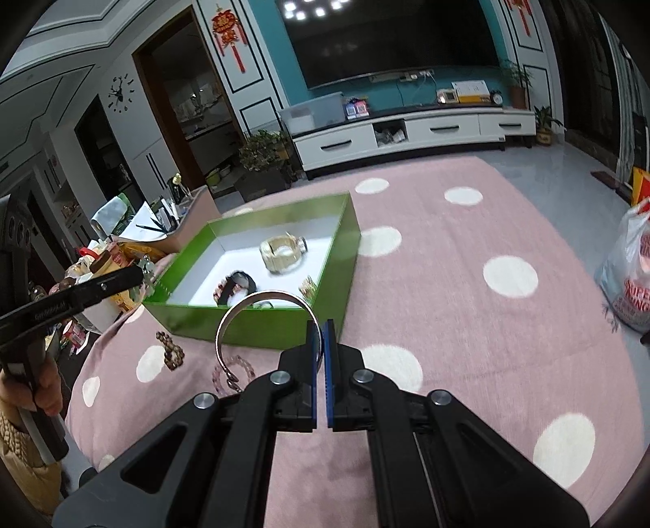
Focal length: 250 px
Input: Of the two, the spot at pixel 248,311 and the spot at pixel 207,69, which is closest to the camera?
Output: The spot at pixel 248,311.
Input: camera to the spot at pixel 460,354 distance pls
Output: 18.8 cm.
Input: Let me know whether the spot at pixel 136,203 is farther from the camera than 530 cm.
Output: No.
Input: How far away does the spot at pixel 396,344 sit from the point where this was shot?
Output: 22.1 cm.
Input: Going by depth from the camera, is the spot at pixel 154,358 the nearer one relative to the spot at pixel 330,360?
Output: No.
